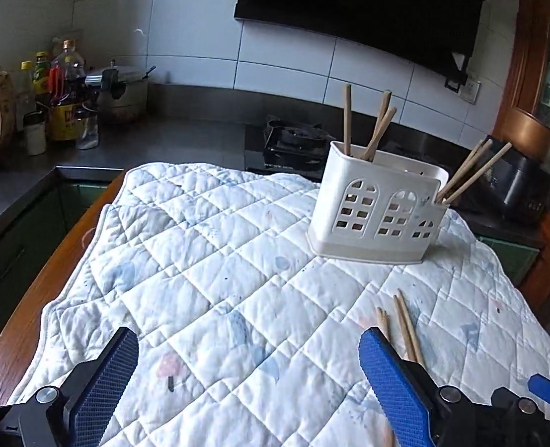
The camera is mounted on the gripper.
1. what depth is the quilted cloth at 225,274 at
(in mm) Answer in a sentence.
It's 347 millimeters away.
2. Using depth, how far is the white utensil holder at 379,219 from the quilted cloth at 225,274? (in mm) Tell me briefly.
Straight line: 210 millimeters.
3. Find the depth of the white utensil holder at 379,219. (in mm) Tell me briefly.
Roughly 389 millimeters from the viewpoint.
